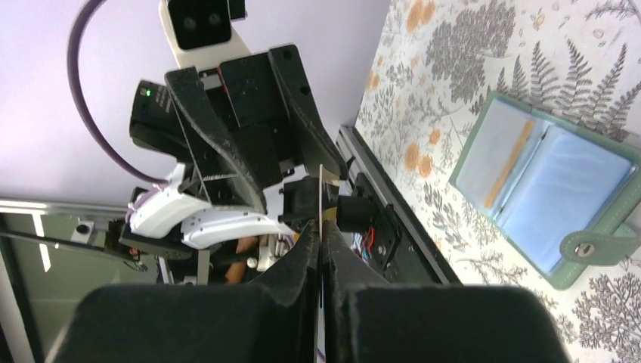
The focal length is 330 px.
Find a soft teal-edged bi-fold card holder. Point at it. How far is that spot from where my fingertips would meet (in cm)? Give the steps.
Where the fingertips would meet: at (321, 225), depth: about 14.9 cm
Soft teal-edged bi-fold card holder: at (548, 177), depth: about 24.3 cm
Ahead = object depth - fingertip depth = 24.3 - 14.9 = 9.4 cm
Right of the fingertips: about 16.9 cm
Down from the fingertips: about -2.4 cm
Straight-line distance = sqrt(ahead^2 + right^2 + down^2) = sqrt(9.4^2 + 16.9^2 + (-2.4)^2) = 19.5 cm
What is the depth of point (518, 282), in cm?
26.8
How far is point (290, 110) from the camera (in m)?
0.243
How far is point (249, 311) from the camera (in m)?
0.032
